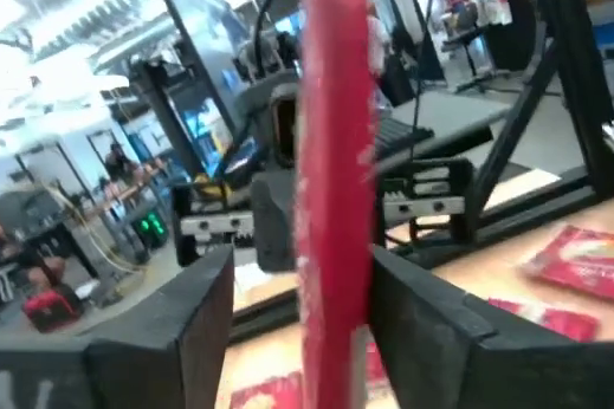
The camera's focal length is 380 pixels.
gripper centering move for the red popcorn bag seen at (573, 324): Right: 11.4 inches / down: 7.3 inches.
the red popcorn bag seen at (573, 324) along-axis offset from the fingertips: 8.3 inches.
